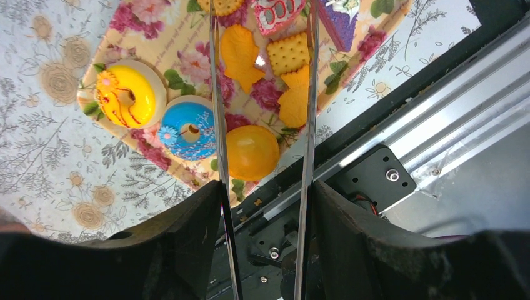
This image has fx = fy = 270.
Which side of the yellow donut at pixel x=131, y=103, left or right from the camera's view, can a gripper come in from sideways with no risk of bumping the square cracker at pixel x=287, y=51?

left

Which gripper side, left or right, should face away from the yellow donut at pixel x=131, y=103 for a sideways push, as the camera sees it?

right

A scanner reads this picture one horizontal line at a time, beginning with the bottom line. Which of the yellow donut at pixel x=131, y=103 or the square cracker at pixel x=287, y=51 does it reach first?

the yellow donut

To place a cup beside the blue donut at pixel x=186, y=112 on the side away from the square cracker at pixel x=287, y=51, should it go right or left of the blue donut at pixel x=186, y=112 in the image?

left

